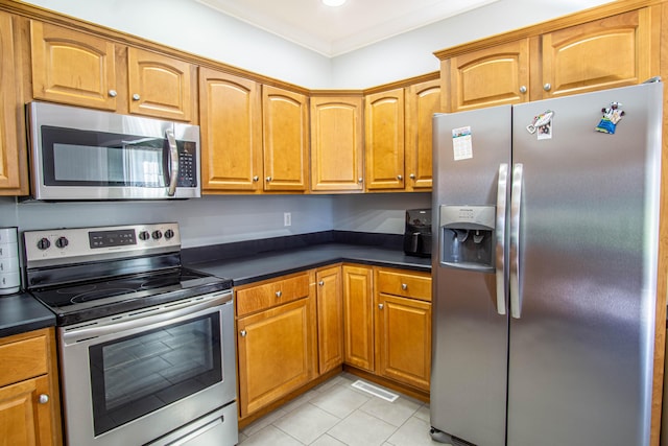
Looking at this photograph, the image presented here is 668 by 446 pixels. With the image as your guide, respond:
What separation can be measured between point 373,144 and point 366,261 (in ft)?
2.93

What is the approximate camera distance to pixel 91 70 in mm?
1728

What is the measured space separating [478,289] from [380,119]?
1464 millimetres

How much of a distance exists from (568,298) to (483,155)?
2.43ft

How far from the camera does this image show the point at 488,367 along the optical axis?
1.84 m

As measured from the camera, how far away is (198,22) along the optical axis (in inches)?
97.6

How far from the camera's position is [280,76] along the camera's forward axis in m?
3.06

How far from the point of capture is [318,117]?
111 inches

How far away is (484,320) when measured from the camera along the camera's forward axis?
1.83 m

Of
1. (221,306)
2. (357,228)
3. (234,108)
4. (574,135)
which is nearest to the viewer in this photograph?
(574,135)

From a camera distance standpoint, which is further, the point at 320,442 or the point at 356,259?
the point at 356,259

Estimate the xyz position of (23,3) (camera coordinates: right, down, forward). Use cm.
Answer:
(-128, -90, 152)

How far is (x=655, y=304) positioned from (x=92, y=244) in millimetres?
2616

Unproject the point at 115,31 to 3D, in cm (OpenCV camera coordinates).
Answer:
(-105, -92, 178)

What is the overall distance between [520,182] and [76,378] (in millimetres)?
2009

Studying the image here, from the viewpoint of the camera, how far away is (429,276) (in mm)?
2238

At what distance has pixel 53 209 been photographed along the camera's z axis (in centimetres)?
188

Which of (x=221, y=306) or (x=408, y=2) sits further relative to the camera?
(x=408, y=2)

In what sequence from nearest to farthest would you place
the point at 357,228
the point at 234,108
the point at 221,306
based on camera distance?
the point at 221,306, the point at 234,108, the point at 357,228

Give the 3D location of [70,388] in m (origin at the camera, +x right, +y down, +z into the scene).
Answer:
(-1.01, 0.63, 1.41)

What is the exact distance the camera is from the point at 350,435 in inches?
82.8

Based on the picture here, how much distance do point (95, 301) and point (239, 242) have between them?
4.02ft

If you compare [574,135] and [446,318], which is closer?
[574,135]
